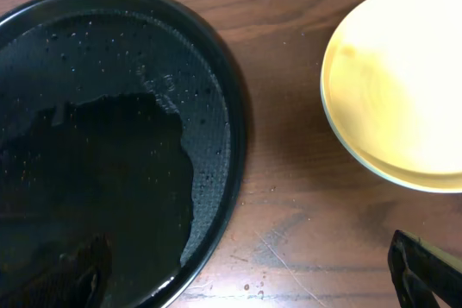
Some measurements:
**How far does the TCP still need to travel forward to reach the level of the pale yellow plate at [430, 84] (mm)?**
Something like 189 millimeters.

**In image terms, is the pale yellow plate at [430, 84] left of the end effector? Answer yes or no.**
No.

